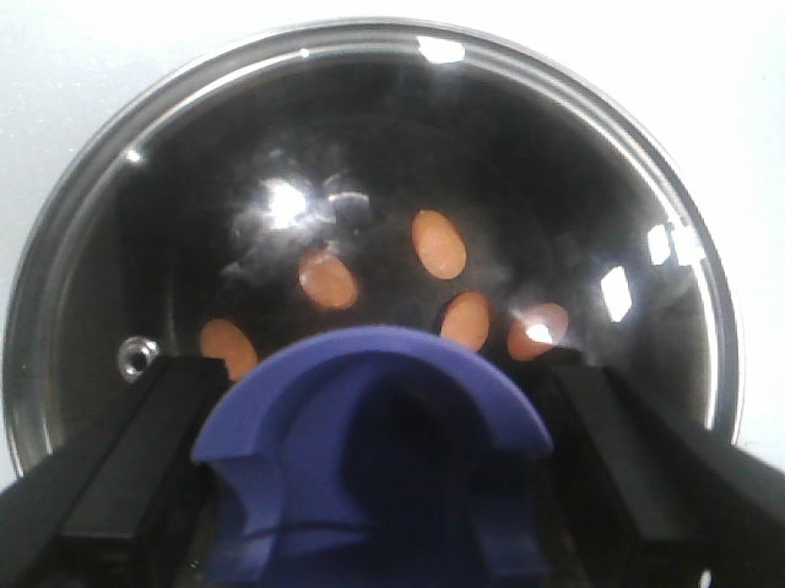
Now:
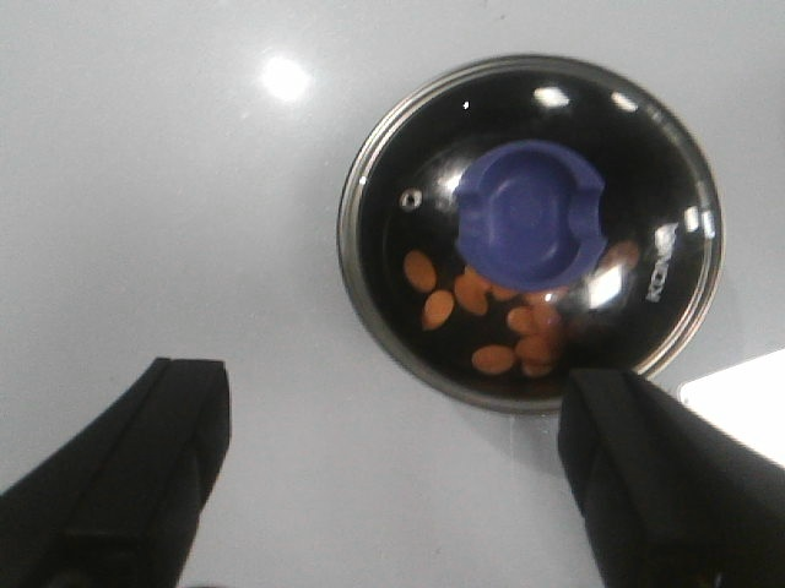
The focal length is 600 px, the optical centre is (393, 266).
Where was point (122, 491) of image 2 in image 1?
on the gripper
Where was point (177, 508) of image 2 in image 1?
on the gripper
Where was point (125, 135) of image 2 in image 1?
out of view
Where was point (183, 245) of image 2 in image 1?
out of view
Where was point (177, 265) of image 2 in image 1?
out of view
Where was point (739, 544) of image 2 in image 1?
on the gripper
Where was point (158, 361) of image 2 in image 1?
on the gripper
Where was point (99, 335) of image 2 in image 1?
out of view
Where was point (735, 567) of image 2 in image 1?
on the gripper
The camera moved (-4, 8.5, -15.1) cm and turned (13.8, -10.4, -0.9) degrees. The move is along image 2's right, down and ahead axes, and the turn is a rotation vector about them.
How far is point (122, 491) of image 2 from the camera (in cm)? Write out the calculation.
Match in image 1: it moves with the camera, so can't triangulate
Depth by eye ~ 7.3 cm
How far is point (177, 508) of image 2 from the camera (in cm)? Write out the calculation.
Match in image 1: it moves with the camera, so can't triangulate
Depth by eye ~ 7.9 cm
